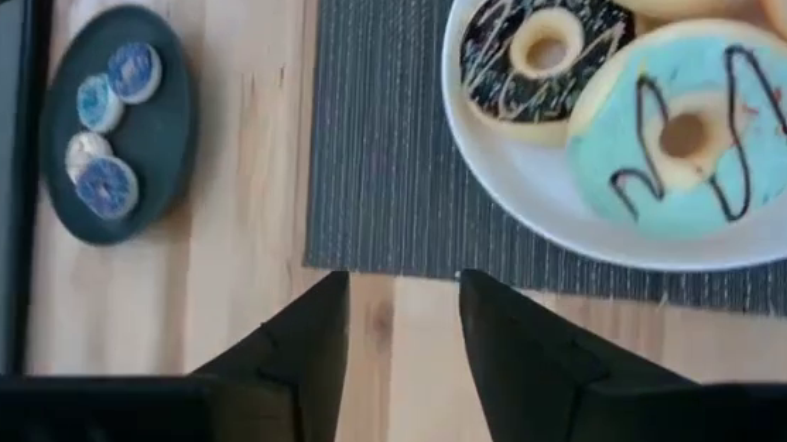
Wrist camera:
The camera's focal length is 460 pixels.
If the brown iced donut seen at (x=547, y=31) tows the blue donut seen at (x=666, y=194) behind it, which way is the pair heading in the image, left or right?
left
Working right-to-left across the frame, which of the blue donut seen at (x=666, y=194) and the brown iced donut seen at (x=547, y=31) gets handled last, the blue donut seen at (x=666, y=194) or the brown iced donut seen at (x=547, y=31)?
the brown iced donut
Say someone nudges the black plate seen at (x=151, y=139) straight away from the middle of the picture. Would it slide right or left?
left
